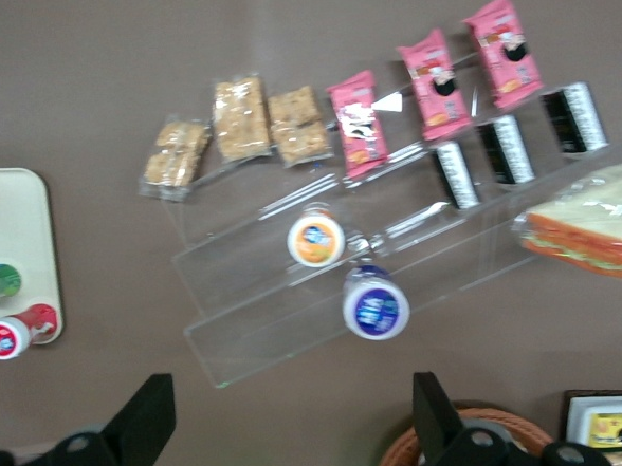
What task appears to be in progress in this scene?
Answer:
Arranging food items on a display stand
What depth does the camera see the tray at [18, 226] at?
Answer:
61 centimetres
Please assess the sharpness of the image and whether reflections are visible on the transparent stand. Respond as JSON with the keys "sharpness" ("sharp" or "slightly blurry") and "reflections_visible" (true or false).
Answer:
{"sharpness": "slightly blurry", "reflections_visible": true}
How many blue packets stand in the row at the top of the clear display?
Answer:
None are blue; the three packets are pink.
What is the distance between the camera and point [545, 50]?
Answer:
54 centimetres
